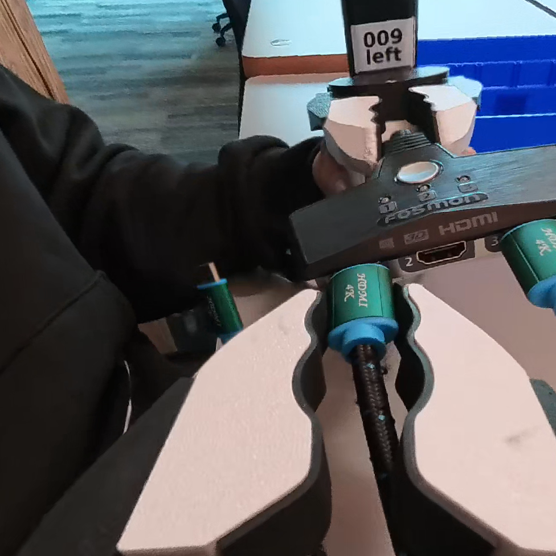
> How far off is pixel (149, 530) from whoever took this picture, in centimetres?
Depth: 6.7 centimetres.
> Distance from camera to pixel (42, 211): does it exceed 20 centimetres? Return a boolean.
true
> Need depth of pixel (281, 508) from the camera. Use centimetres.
Pixel (281, 508) sits about 6.6 centimetres away.
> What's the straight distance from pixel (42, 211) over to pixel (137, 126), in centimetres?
It comes to 242.6 centimetres.
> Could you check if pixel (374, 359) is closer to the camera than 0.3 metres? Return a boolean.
true
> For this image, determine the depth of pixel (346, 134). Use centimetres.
I'd say 21.2 centimetres.
